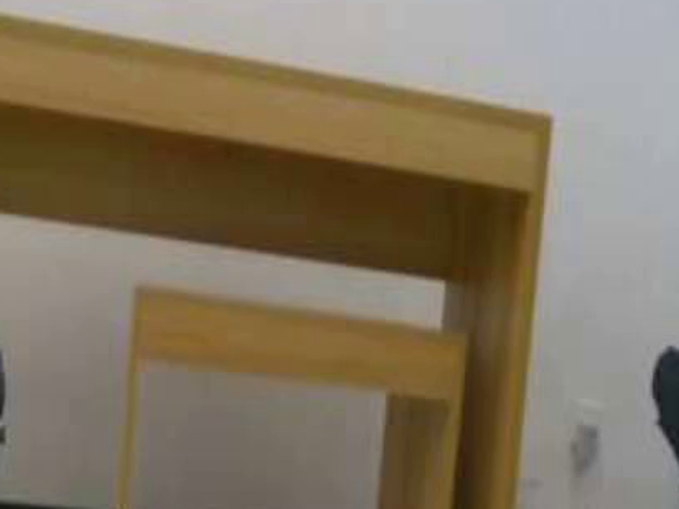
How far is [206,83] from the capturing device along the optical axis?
4.160 ft

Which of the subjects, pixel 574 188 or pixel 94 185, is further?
pixel 574 188

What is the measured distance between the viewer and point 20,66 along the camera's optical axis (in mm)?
1199

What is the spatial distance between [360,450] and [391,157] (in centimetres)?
76.9

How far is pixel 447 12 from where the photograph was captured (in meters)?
2.024

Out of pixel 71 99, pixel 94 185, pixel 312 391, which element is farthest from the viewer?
pixel 312 391

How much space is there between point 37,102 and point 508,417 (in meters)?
0.857

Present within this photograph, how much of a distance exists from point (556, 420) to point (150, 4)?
1270 mm

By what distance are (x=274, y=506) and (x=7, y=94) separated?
3.295 ft

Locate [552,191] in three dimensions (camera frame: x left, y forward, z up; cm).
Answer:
(-52.9, 208.0, 11.1)

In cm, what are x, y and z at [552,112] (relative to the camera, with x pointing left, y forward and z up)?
(-52.5, 208.2, 25.8)

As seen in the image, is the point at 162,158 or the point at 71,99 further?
the point at 162,158

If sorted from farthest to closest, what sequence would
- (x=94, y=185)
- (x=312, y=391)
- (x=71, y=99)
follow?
(x=312, y=391) > (x=94, y=185) > (x=71, y=99)

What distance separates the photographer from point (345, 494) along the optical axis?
6.302 ft

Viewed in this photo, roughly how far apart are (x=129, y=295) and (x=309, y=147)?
735mm

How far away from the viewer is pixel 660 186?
2.149m

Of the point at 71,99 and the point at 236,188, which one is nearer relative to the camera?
the point at 71,99

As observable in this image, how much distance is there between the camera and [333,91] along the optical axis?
4.319ft

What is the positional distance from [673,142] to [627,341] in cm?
40.3

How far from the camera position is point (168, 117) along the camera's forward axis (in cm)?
125.1

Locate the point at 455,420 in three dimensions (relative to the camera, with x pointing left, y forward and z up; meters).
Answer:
(-0.195, 1.369, -0.218)

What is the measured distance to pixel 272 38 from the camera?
1925mm

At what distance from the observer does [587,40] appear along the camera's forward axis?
2.108m
